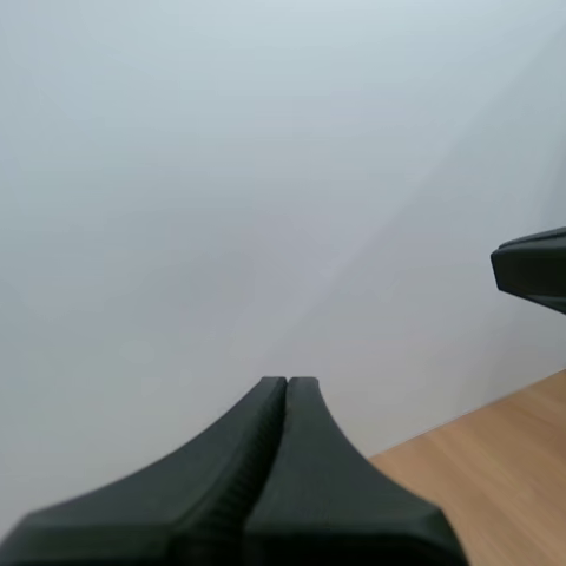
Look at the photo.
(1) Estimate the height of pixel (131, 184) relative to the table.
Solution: 17.4 inches
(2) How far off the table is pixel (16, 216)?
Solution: 17.0 inches
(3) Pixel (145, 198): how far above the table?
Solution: 16.8 inches
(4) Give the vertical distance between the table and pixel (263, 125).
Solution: 18.8 inches
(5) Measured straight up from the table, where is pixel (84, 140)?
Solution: 19.0 inches
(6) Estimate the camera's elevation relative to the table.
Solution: 20.2 inches
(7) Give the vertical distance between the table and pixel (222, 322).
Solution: 11.1 inches
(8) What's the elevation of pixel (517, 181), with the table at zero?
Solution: 14.6 inches
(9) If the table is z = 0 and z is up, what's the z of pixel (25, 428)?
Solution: 9.0 inches
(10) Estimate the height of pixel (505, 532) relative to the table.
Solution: 0.0 inches
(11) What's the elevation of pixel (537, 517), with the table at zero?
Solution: 0.0 inches
